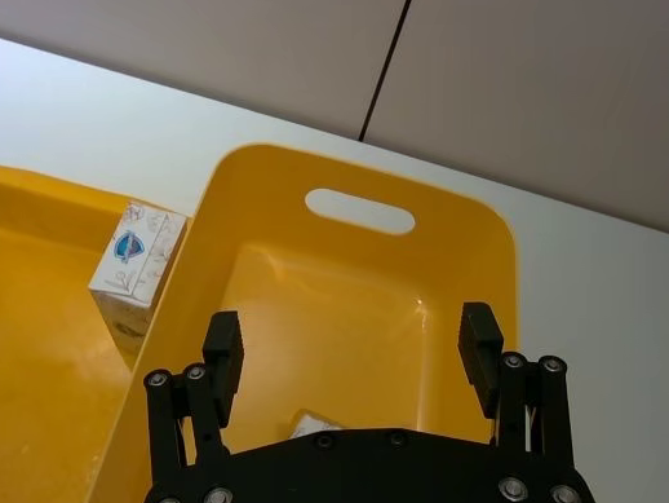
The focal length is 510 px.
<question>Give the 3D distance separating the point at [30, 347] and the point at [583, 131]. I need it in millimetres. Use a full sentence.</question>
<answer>The 3D distance between the point at [30, 347] and the point at [583, 131] comes to 466 millimetres.</answer>
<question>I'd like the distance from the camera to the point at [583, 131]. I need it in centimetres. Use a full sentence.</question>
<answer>The point at [583, 131] lies at roughly 44.0 centimetres from the camera.</answer>
